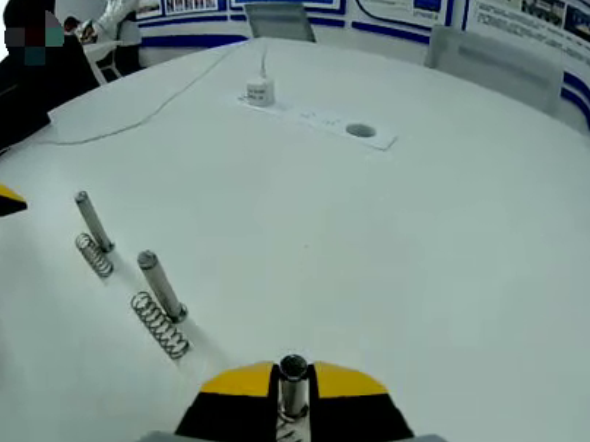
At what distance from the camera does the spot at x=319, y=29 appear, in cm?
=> The camera is 199.2cm from the spot at x=319, y=29.
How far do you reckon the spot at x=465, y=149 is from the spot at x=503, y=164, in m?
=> Around 0.061m, point to point.
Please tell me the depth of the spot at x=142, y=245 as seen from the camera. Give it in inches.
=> Somewhere near 9.1in.
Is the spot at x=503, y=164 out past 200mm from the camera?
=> yes
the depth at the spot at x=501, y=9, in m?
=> It's about 1.158m away.
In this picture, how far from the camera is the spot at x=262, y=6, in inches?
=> Approximately 49.4in.
